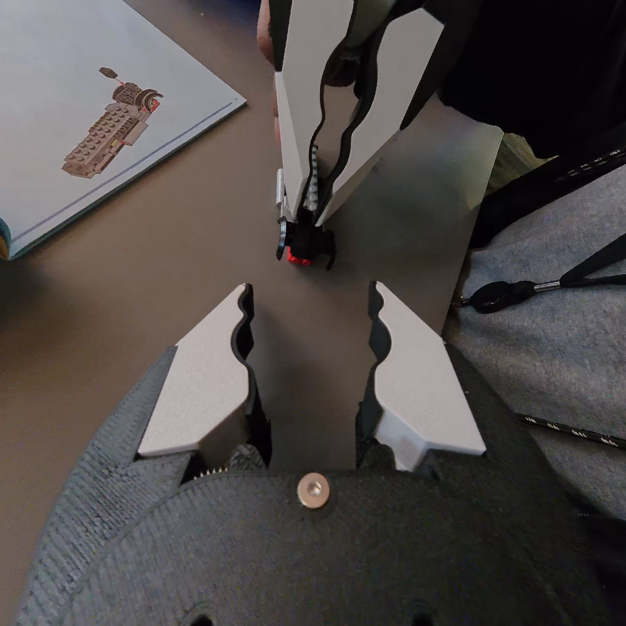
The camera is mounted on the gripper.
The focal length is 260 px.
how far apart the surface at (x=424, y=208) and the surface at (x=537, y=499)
278 mm
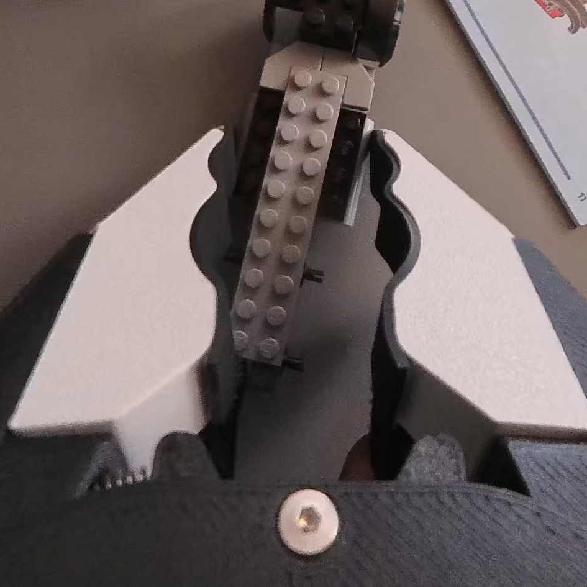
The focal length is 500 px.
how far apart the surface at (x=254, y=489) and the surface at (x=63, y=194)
122 mm
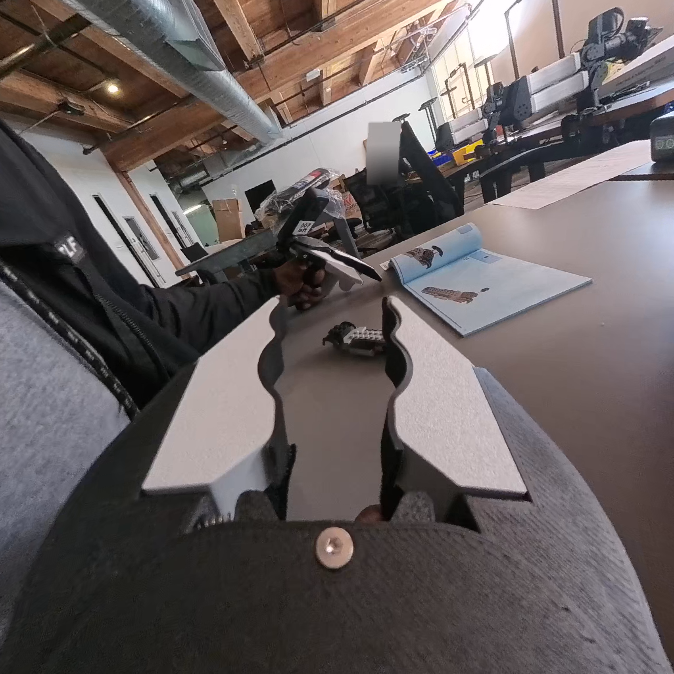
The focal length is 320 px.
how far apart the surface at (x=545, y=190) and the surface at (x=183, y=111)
5957 mm
